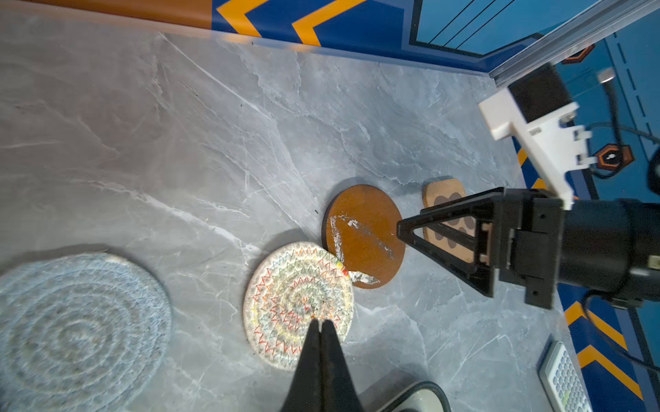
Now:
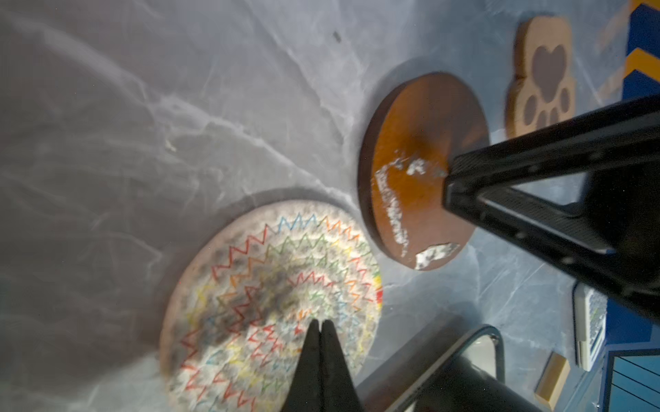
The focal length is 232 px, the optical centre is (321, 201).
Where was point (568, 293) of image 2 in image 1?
[531, 374]
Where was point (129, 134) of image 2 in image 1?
[234, 260]
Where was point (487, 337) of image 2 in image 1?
[431, 391]
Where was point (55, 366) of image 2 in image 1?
[192, 358]
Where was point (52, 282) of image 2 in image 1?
[199, 319]
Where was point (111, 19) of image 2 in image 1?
[235, 221]
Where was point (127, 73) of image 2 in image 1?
[236, 238]
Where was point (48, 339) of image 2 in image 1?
[193, 344]
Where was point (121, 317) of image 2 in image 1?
[218, 339]
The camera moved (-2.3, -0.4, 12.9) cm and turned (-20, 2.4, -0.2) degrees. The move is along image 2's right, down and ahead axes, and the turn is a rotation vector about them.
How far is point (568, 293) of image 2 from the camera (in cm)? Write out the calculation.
Same point in image 1: (531, 374)
Lens distortion: small, but non-square pixels can throw off triangulation
Depth by eye ≈ 31.6 cm
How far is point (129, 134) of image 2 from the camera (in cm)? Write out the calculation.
Same point in image 1: (234, 260)
Lens distortion: small
With the camera's turn undone = (234, 260) rotated by (20, -2.4, 0.2) degrees = (225, 178)
Parallax in x = 225 - 129 = 96 px
Pixels from centre = 225 - 321 = -96 px
Depth = (focal length · move right - pixels from centre · move ahead) / parallax = (232 · (-2.3) - (-96) · 12.9) / 96 = (-533.6 - (-1238.4)) / 96 = 704.8 / 96 = 7.3 cm
